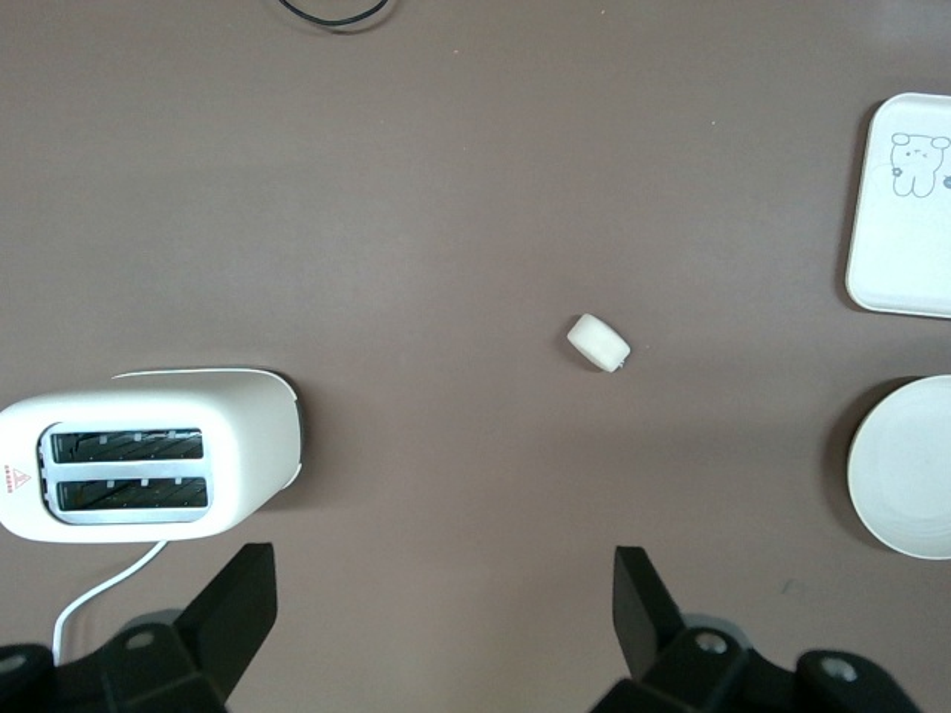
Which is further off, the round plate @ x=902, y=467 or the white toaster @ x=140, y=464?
round plate
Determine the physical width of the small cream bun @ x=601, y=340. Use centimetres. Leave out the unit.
4.0
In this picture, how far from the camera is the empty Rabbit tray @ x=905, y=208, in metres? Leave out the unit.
0.597
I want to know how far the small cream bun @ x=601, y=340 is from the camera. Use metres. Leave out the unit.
0.578
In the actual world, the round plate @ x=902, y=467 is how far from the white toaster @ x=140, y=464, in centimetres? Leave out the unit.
75.4
